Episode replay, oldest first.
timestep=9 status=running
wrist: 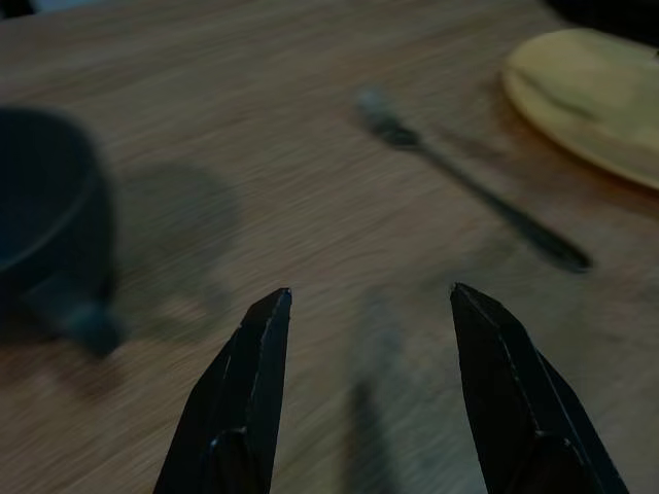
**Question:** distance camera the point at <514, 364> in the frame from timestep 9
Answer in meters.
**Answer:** 0.075 m

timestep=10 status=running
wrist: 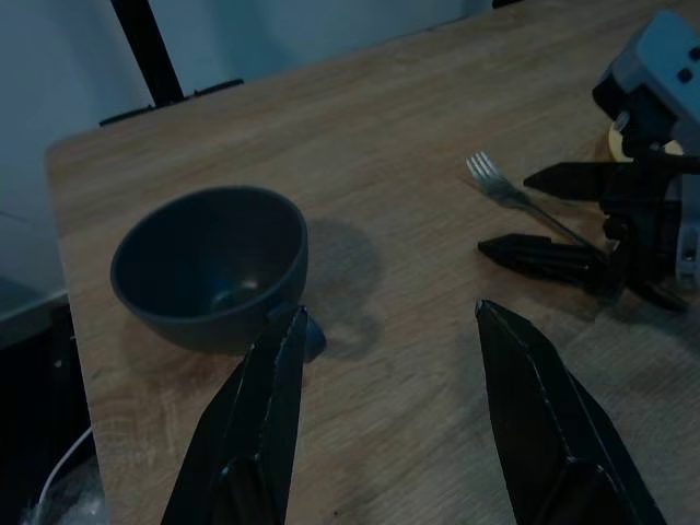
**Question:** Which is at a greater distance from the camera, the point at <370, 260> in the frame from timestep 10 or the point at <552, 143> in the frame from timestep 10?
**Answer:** the point at <552, 143> in the frame from timestep 10

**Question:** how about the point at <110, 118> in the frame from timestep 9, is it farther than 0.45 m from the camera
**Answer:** no

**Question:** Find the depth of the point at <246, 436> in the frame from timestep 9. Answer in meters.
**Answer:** 0.065 m

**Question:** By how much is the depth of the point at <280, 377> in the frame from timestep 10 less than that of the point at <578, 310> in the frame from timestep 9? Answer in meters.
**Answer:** 0.100 m

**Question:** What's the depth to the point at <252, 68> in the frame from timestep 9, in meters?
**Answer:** 0.315 m

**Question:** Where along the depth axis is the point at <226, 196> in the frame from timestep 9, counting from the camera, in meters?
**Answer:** 0.220 m

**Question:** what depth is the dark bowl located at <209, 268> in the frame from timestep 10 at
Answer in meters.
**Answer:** 0.263 m

